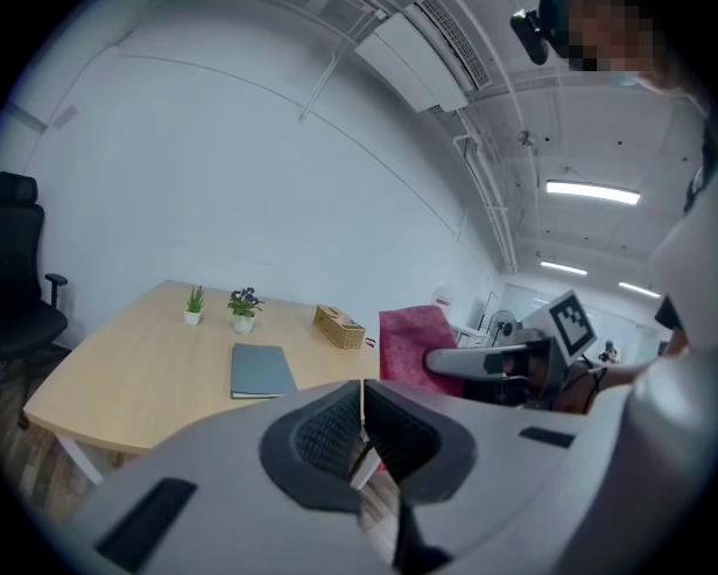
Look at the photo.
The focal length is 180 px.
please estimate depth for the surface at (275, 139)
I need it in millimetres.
914
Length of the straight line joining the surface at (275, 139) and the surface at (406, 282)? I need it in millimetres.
1736
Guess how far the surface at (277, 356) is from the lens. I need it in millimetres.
481
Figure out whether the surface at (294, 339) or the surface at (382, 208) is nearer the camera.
surface at (294, 339)
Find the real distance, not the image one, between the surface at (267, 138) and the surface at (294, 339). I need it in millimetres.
1282
